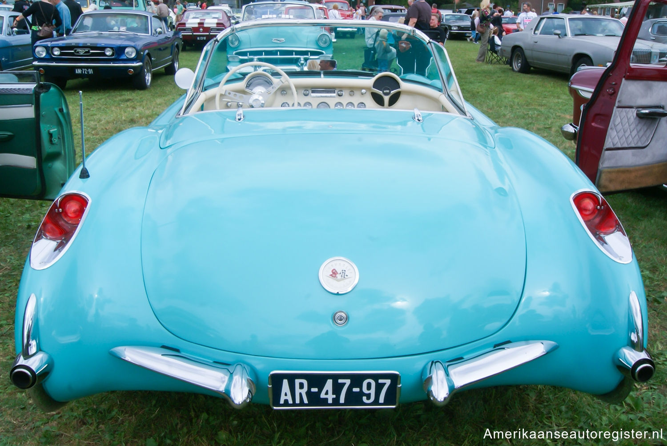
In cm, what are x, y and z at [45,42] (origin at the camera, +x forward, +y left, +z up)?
(923, 483, 301)

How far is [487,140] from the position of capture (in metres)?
2.53

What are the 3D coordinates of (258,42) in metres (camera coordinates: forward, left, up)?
(4.05, 0.55, 1.33)

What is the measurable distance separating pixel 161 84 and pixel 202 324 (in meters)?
10.0

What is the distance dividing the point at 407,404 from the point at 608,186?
2.40m

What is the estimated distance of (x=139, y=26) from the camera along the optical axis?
34.1ft

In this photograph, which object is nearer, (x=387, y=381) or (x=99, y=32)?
(x=387, y=381)

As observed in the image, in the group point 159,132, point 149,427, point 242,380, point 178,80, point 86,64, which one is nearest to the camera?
point 242,380

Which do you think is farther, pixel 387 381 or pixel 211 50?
pixel 211 50

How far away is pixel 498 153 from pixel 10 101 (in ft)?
8.96

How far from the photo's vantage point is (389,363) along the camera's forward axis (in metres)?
1.60

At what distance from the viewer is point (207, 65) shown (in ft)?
11.2

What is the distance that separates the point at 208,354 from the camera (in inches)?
64.2

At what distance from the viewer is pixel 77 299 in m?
1.72

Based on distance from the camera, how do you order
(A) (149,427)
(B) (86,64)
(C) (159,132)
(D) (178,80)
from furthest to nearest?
(B) (86,64)
(D) (178,80)
(C) (159,132)
(A) (149,427)

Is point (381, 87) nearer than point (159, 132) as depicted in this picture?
No

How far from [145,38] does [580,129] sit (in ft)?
28.0

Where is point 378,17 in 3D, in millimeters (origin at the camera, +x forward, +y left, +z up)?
(13141, -1075, 4889)

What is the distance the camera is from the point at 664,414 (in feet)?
7.36

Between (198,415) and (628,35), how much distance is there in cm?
335

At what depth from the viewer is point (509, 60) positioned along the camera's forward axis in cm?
1365

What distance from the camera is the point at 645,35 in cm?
388

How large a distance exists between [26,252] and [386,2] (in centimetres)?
5533
